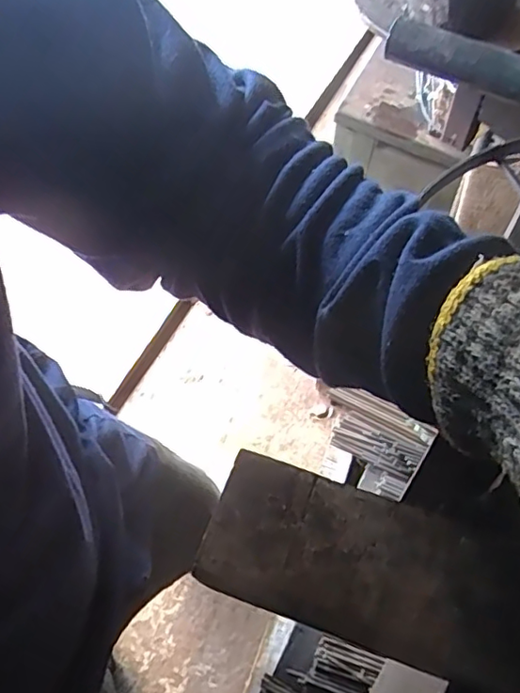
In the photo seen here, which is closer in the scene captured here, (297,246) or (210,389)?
(297,246)

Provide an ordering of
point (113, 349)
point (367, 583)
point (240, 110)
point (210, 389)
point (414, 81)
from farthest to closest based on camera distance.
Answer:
point (210, 389), point (414, 81), point (113, 349), point (240, 110), point (367, 583)

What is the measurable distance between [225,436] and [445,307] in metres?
1.146

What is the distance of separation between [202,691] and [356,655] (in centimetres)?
48.0

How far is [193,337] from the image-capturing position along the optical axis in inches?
55.85

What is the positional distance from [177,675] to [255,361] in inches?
25.50

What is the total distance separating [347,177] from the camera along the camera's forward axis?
243 millimetres

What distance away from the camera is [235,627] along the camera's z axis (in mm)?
1099

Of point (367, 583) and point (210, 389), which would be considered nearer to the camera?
point (367, 583)

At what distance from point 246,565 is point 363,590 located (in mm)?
41

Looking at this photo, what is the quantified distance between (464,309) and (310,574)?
0.106 meters

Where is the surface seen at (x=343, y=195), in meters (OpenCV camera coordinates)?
(0.035, -0.063, 0.237)

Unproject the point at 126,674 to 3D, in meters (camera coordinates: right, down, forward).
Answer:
(-0.243, 0.600, 1.083)

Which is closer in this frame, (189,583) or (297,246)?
(297,246)

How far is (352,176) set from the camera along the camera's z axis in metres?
0.245

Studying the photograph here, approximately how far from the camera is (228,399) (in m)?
1.332

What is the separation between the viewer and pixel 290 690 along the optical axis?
0.708 meters

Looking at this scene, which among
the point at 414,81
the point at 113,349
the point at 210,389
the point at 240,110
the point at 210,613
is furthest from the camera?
the point at 210,389

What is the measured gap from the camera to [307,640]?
735 mm

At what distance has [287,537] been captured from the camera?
0.689 ft

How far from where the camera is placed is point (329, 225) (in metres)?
0.228

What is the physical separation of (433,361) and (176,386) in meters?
1.218

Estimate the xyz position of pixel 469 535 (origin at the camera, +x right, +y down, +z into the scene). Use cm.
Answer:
(7.7, 6.9, 20.9)
